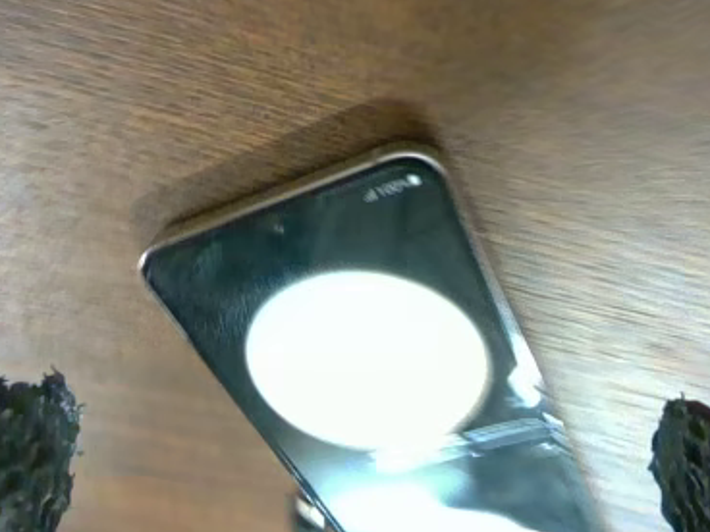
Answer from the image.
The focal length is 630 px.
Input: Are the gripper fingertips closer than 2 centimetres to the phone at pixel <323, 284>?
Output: no
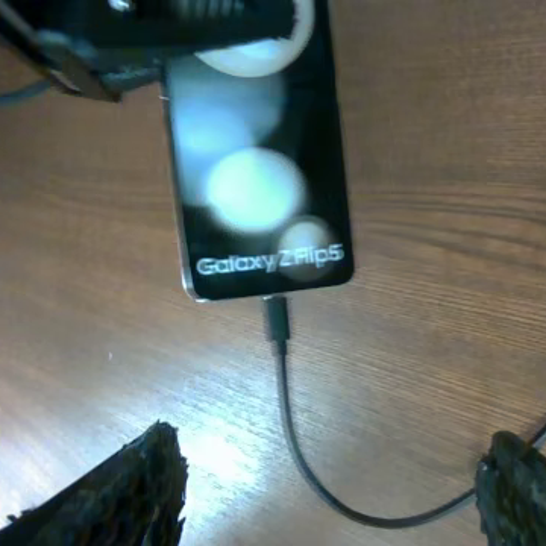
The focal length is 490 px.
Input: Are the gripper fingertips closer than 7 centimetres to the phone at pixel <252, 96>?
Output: no
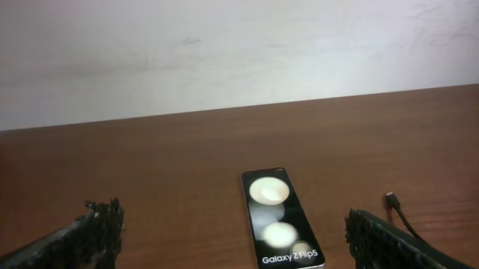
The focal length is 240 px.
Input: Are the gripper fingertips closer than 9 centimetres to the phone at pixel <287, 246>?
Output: no
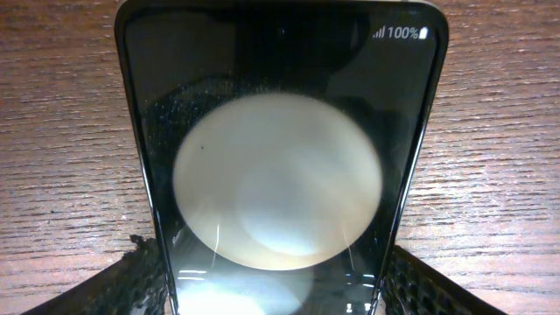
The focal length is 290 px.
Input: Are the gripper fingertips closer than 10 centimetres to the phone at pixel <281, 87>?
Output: yes
